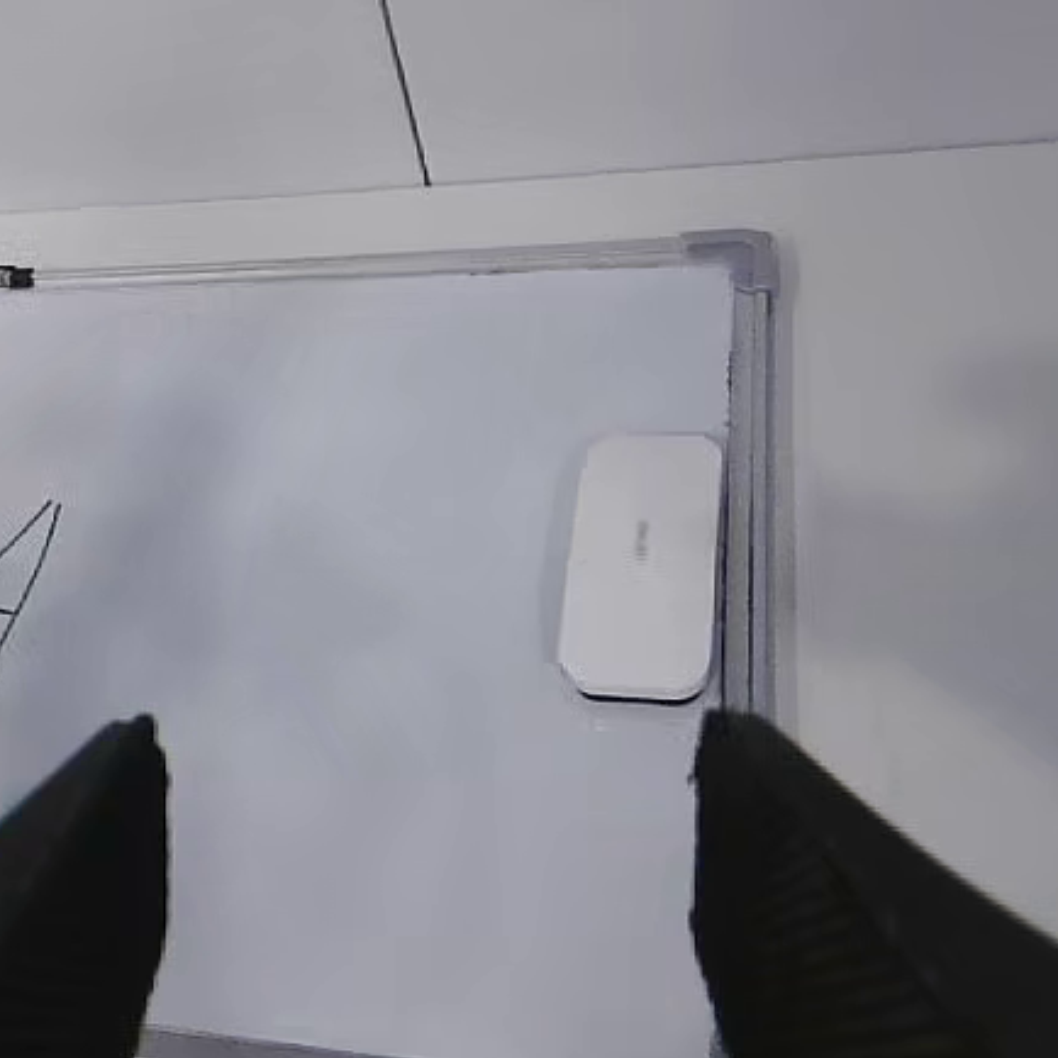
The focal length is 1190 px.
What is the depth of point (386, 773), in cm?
50.1
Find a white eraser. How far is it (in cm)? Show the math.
Pixel: (644, 525)
Opposite edges: (569, 560), (715, 570)
Span in the image = sqrt((715 - 569)^2 + (570 - 560)^2) = 146 px
True span: about 6.0 cm
Depth = focal length * true span / span in the image = 1190 * 6.0 / 146 = 48.9 cm
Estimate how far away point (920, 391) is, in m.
0.564
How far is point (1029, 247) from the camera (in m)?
0.599
